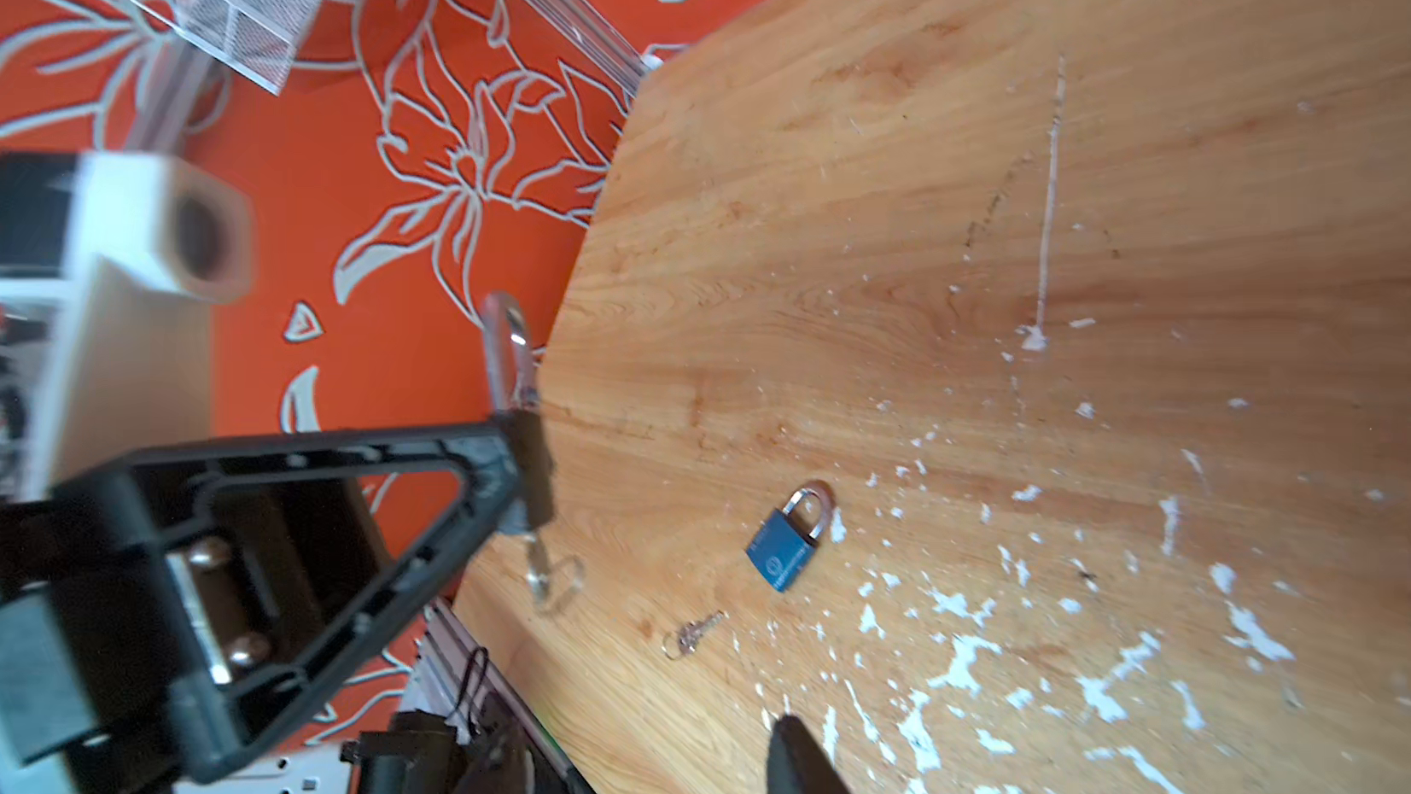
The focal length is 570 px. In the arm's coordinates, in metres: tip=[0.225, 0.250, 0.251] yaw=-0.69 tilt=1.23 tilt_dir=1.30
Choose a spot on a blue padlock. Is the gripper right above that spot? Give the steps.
Blue padlock: pixel (780, 548)
Where the gripper would land: (1095, 779)
Error right in the picture ≈ -0.122 m
Error up in the picture ≈ 0.121 m
Picture right, in the arm's axes = (cos(yaw), sin(yaw)) = (cos(-0.69), sin(-0.69)) = (0.771, -0.637)
Picture up, in the arm's axes = (-sin(yaw), cos(yaw)) = (0.637, 0.771)
Move = error right · picture right + error up · picture up = -0.122 · (0.771, -0.637) + 0.121 · (0.637, 0.771) = (-0.017, 0.171) m
New position = tip + move = (0.225, 0.250) + (-0.017, 0.171) = (0.208, 0.421) m
Distance to move = √((-0.017)² + 0.171²) = 0.172 m
Lined up (within 0.02 m)? 0.172 ≥ 0.02, so no
